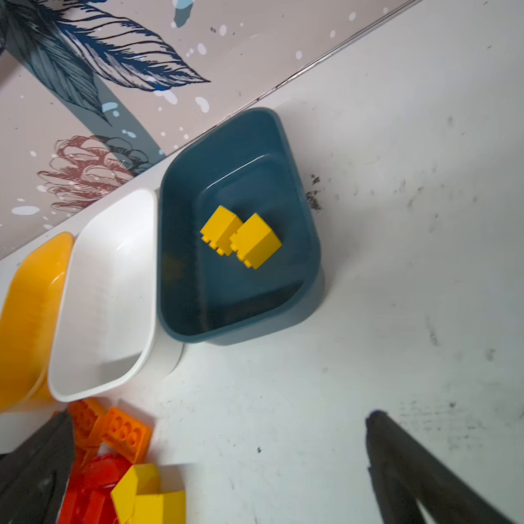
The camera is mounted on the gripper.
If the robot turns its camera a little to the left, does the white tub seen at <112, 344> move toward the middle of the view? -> Yes.
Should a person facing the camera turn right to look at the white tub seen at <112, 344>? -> Yes.
